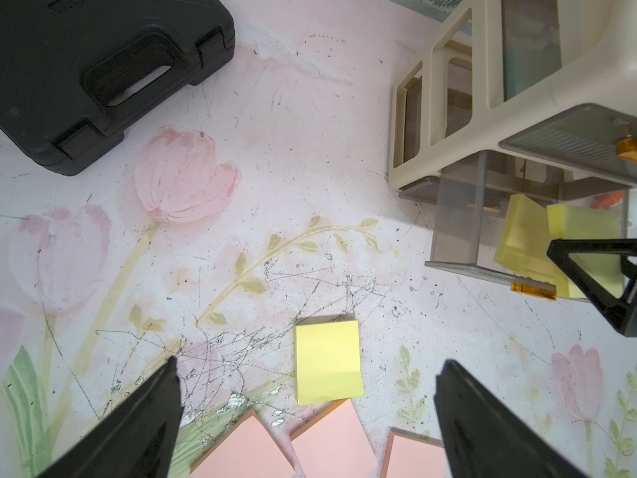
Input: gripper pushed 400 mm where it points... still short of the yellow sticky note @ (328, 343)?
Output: No
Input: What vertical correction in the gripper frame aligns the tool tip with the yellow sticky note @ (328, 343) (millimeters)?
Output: It's 181 mm down.
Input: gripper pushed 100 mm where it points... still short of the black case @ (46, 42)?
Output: Yes
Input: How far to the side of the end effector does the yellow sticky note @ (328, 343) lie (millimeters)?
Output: Around 21 mm to the right.
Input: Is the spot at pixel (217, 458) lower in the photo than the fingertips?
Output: Yes.
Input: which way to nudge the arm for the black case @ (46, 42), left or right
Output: I'm going with left.
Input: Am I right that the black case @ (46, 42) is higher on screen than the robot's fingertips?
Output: Yes.
